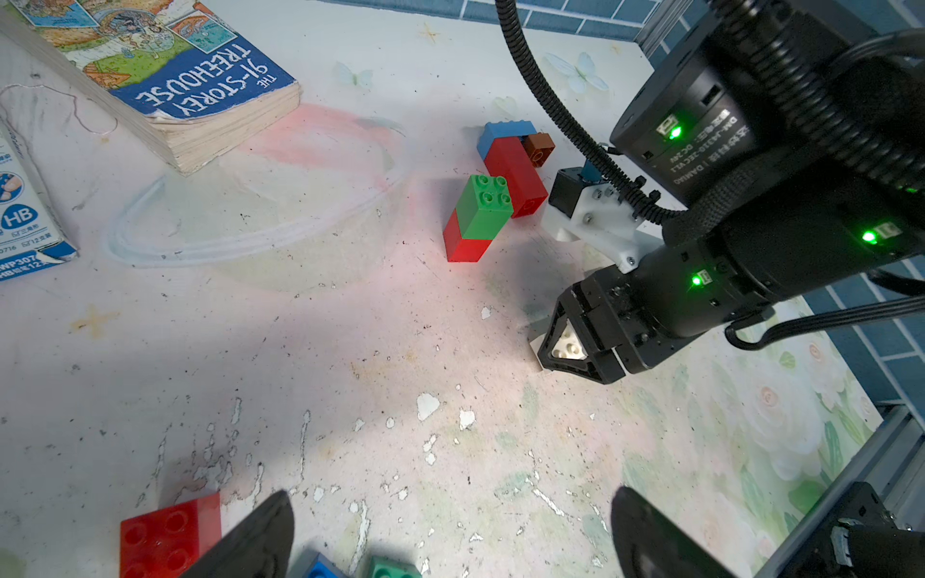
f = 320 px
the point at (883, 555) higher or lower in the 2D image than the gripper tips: Lower.
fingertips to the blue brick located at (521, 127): 14.9 inches.
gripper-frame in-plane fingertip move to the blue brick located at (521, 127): Right: 3.2 inches and up: 3.7 inches.
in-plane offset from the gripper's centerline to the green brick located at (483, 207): Right: 1.0 inches and up: 1.5 inches.
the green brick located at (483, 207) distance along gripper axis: 7.8 inches.
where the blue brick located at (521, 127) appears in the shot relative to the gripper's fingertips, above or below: Above.
